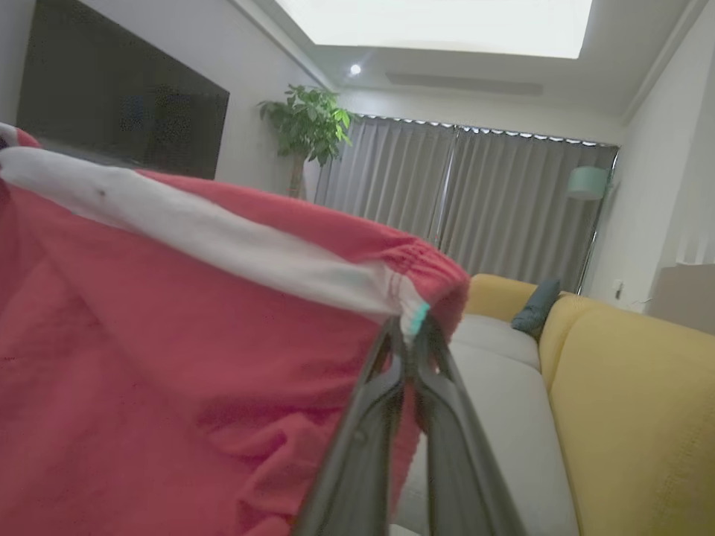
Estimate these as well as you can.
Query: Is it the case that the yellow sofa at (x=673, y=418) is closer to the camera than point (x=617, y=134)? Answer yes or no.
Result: yes
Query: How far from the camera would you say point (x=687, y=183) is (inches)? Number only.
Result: 55.4
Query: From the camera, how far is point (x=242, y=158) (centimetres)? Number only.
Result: 331.4
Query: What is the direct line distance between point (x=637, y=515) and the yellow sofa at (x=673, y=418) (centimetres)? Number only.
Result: 14.1
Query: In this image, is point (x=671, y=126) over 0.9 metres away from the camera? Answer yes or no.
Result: yes
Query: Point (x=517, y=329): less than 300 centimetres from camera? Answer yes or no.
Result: yes
